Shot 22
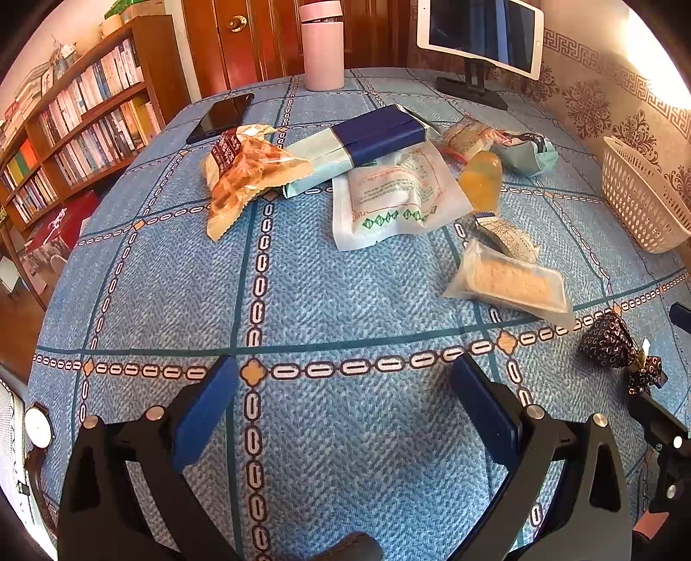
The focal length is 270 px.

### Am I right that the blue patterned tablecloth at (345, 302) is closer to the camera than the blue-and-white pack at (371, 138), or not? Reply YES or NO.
YES.

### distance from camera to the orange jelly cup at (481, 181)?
Around 15.2 centimeters.

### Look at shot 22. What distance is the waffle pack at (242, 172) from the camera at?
Maybe 14.3 centimeters.

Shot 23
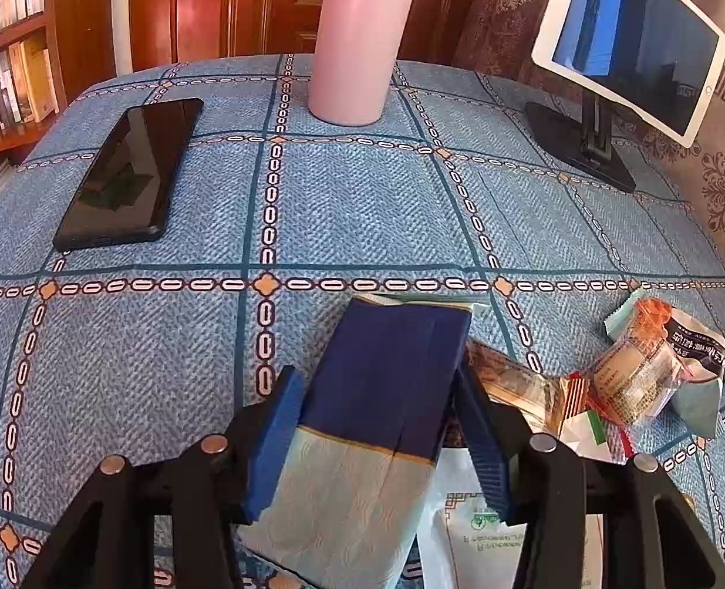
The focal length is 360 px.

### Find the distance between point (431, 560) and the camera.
About 9.8 centimeters.

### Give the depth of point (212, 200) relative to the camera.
Roughly 19.1 centimeters.

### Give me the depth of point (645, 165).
It's 37.4 centimeters away.

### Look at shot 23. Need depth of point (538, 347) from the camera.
The depth is 17.0 centimeters.

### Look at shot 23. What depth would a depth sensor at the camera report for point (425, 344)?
Approximately 13.4 centimeters.

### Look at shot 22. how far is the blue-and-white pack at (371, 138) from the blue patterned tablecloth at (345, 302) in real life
12.1 centimeters

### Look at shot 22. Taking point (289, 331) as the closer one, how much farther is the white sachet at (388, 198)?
2.2 centimeters.

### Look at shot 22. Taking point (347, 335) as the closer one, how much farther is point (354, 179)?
Looks like 5.0 centimeters.

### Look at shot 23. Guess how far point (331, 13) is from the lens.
It's about 19.7 centimeters away.

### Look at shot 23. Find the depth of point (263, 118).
Approximately 25.8 centimeters.

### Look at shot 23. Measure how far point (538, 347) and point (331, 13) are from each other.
That's roughly 25.4 centimeters.

